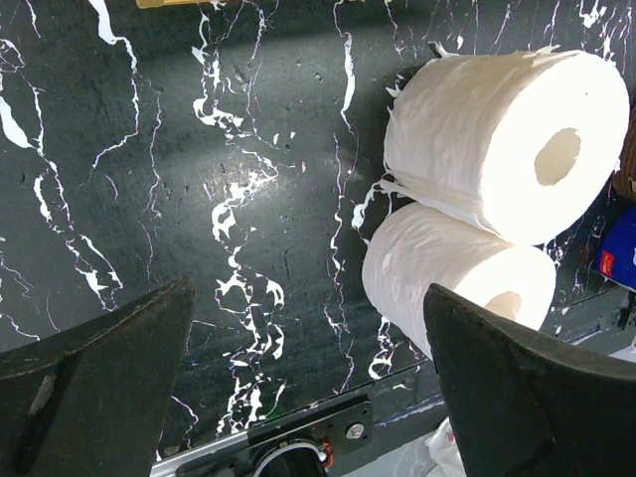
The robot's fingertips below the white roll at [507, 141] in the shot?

yes

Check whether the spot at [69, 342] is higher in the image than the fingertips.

no

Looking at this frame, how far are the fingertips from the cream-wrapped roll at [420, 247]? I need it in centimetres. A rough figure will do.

15 cm

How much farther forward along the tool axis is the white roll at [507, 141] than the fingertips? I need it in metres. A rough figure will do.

0.09 m

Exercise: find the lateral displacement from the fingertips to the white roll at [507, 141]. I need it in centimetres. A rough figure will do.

10 cm right

